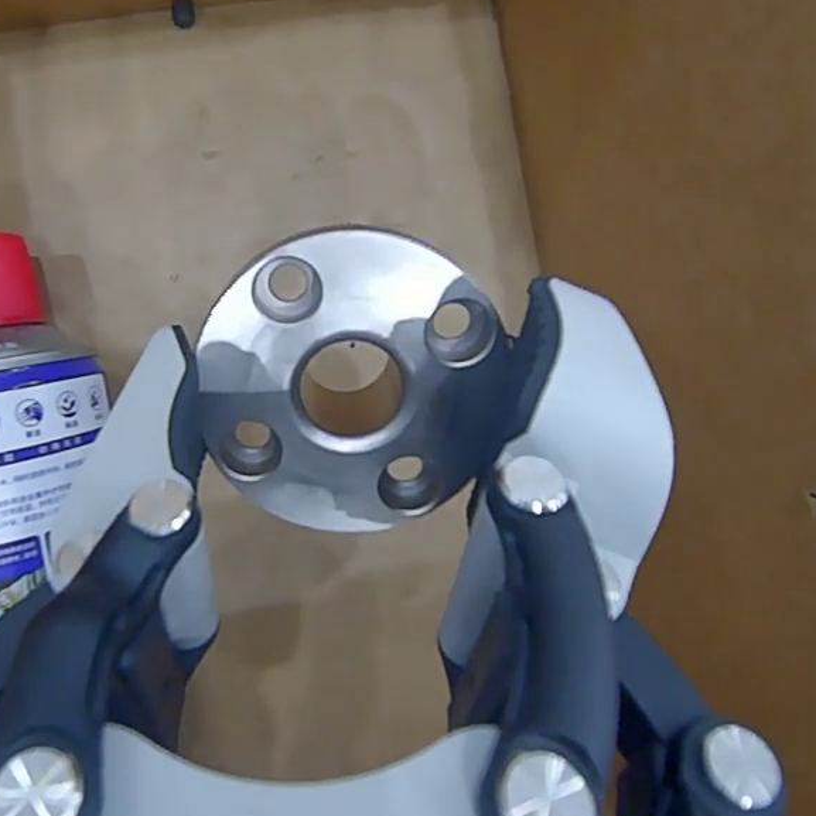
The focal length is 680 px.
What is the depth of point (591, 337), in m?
0.099
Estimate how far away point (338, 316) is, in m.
0.116
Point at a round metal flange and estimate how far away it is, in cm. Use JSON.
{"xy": [316, 441], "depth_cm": 11.9}
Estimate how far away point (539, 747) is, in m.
0.060
